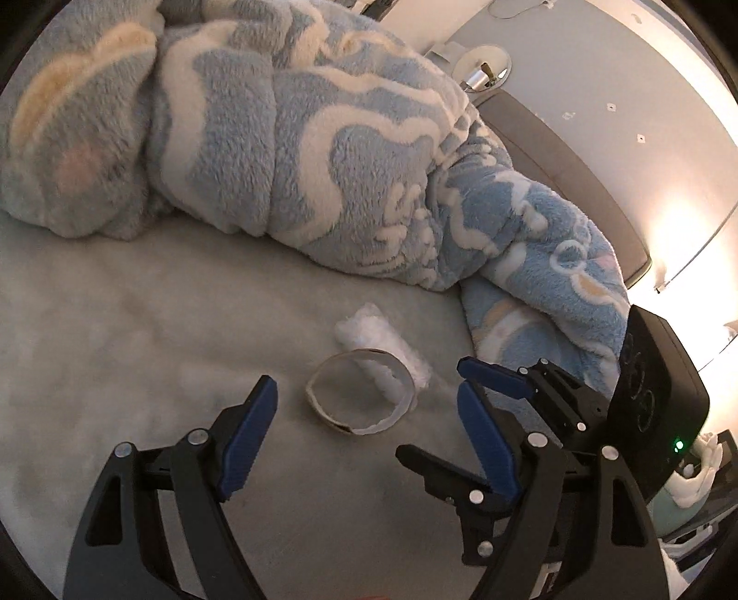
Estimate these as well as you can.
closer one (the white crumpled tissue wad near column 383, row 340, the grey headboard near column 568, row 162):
the white crumpled tissue wad
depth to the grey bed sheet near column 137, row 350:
10 cm
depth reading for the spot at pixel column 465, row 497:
10 cm
